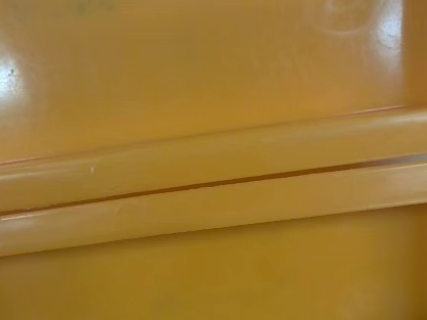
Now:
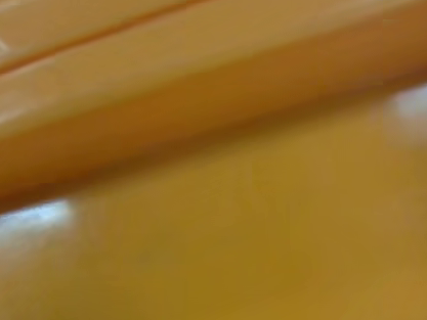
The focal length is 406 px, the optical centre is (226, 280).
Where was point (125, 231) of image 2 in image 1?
[145, 281]
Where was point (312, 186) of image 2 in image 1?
[294, 268]
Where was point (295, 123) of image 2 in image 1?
[288, 221]
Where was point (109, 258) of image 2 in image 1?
[129, 299]
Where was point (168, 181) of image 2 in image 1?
[185, 249]
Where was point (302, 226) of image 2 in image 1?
[282, 295]
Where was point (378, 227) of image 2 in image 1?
[338, 303]
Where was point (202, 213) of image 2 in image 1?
[208, 276]
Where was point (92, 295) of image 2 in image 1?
out of view
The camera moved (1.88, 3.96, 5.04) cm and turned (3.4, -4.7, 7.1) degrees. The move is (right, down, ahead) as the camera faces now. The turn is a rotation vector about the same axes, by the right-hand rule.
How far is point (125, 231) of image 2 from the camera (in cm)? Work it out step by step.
Same point in image 1: (145, 281)
Lens distortion: small
Corrected for the turn = (145, 281) rotated by (-3.4, 4.7, -7.1) degrees = (181, 313)
Shift in y = 313 - 231 = 82 px
Pixels from centre = 313 - 280 = 33 px
Depth = (focal length * move down - pixels from centre * move ahead) / shift = (406 * 3.96 - 33 * 5.04) / 82 = (1607.76 - 166.32) / 82 = 1441.44 / 82 = 17.6 cm
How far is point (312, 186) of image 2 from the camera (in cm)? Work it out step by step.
Same point in image 1: (294, 268)
Lens distortion: small
Corrected for the turn = (294, 268) rotated by (-3.4, 4.7, -7.1) degrees = (328, 282)
Shift in y = 282 - 186 = 96 px
Pixels from centre = 282 - 280 = 2 px
Depth = (focal length * move down - pixels from centre * move ahead) / shift = (406 * 3.96 - 2 * 5.04) / 96 = (1607.76 - 10.08) / 96 = 1597.68 / 96 = 16.6 cm
